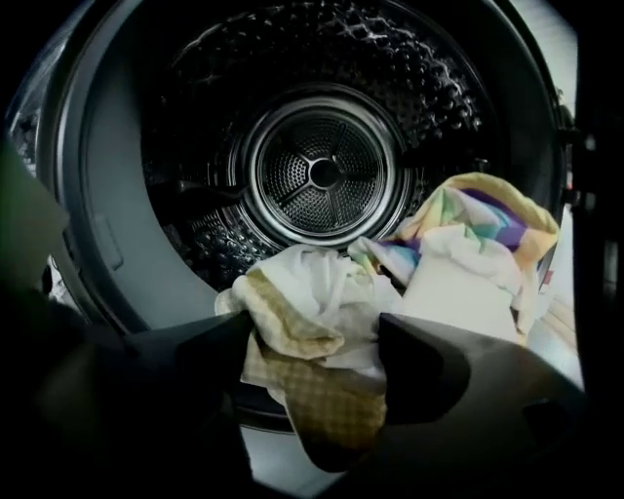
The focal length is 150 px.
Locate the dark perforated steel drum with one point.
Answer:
(322, 176)

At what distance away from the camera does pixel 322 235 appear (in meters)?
0.508

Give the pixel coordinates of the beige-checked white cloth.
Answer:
(293, 313)
